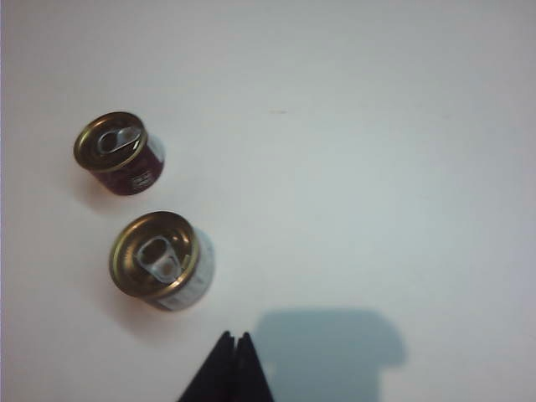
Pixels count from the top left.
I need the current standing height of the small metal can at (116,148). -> 3.7 cm.
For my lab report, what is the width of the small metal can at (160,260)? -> 6.4 cm.
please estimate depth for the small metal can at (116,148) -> 27.7 cm.
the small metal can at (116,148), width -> 6.6 cm.
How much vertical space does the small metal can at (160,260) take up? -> 3.7 cm.
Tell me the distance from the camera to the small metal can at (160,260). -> 22.7 cm.
